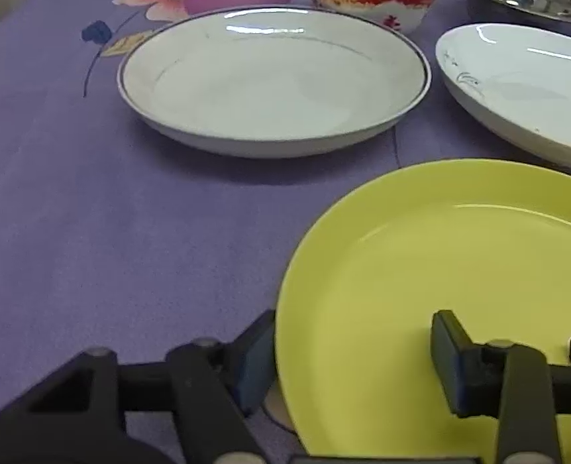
Q1. What's the length of the vector from the surface at (296, 314) to the floral white plate at (564, 93)?
(A) 21.7 inches
(B) 10.7 inches
A1. (B)

Q2. What's the length of the vector from the surface at (132, 250) to the blue-rimmed white plate at (273, 80)?
(A) 3.8 inches
(B) 5.9 inches
A2. (B)

Q3. What's the length of the vector from the yellow plate at (505, 286) to the surface at (120, 338)?
(A) 2.7 inches
(B) 5.8 inches
(C) 4.0 inches
A3. (B)

Q4. What's the length of the vector from the surface at (346, 238) to the surface at (206, 319)?
(A) 4.8 inches
(B) 2.4 inches
A4. (B)

Q5. What's the length of the vector from the surface at (90, 16) to the surface at (103, 374)?
(A) 16.4 inches
(B) 11.2 inches
A5. (A)

Q6. What's the range from the camera to the surface at (90, 16)?
(A) 29.2 inches
(B) 16.1 inches
(C) 8.9 inches
(D) 4.9 inches
A6. (B)

Q7. What depth would a depth sensor at the camera report for the blue-rimmed white plate at (273, 80)?
(A) 2.8 inches
(B) 23.9 inches
(C) 5.7 inches
(D) 11.6 inches
A7. (D)

Q8. Depth estimate for the yellow plate at (505, 286), please.
(A) 2.9 inches
(B) 7.1 inches
(C) 11.3 inches
(D) 4.5 inches
A8. (B)

